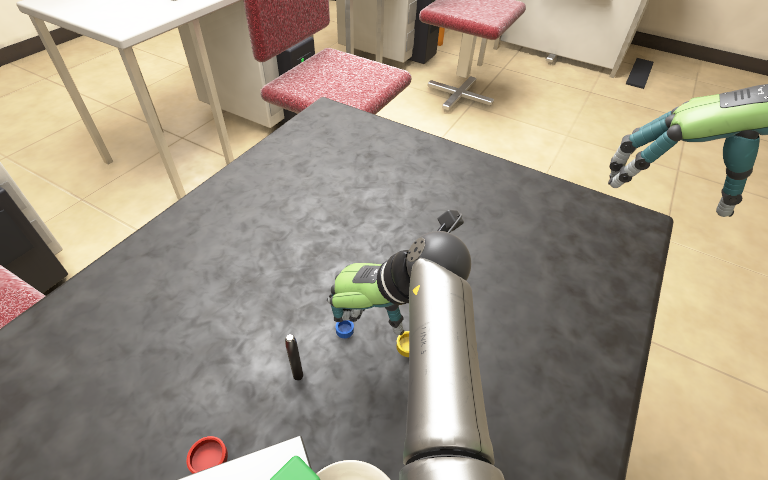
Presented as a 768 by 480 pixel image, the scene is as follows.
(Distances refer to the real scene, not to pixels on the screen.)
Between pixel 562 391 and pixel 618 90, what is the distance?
2903mm

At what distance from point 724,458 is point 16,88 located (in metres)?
3.91

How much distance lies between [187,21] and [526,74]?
2.24 meters

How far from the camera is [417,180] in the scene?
1035 mm

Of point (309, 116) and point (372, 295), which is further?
point (309, 116)

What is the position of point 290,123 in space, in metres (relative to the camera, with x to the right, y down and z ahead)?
(-0.245, -0.306, 1.179)

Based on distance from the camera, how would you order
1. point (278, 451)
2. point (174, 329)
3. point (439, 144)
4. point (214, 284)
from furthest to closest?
1. point (439, 144)
2. point (214, 284)
3. point (174, 329)
4. point (278, 451)

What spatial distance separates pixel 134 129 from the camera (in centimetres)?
248.9

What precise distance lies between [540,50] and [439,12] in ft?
4.02

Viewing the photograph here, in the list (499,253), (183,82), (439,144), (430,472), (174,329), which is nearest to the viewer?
(430,472)

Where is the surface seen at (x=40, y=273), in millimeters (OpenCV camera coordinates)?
(-1264, 123, 1653)

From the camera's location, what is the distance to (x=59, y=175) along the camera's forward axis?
2.20m

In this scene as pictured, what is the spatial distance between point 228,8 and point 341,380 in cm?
198.1

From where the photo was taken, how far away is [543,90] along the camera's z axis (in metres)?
2.95

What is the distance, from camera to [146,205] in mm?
2075

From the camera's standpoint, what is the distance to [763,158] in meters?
2.50

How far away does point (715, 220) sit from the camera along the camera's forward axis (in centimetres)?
213.8

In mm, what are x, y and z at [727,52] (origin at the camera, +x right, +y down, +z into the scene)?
(2486, -1357, 3251)

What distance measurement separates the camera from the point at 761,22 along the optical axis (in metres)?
3.07

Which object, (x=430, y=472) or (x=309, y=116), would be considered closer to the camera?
(x=430, y=472)

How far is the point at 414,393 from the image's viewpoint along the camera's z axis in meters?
0.38

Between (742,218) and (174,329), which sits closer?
(174,329)

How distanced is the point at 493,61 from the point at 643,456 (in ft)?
8.79
